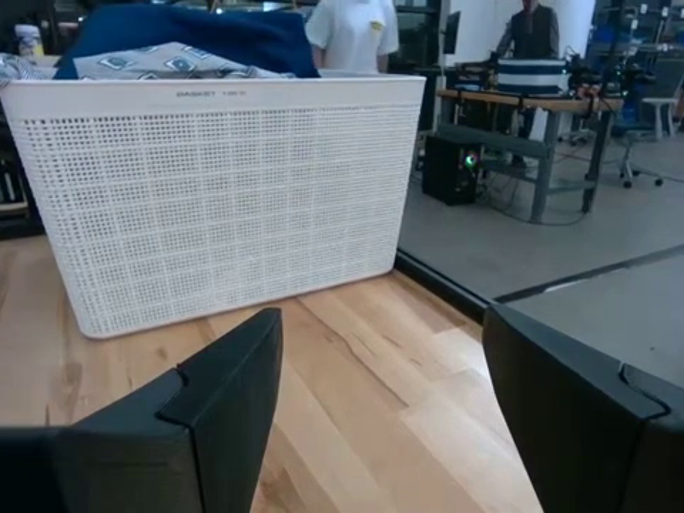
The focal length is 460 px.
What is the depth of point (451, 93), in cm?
346.7
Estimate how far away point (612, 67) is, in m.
3.310
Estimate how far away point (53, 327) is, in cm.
43.1
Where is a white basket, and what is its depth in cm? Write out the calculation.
Position in the image: (211, 185)
Opposite edges: (39, 209), (403, 204)
Apparent size = sqrt((403 - 39)^2 + (209 - 204)^2) = 364 px
True size: about 33.1 cm
Depth = focal length * true size / apparent size = 460 * 33.1 / 364 = 41.8 cm
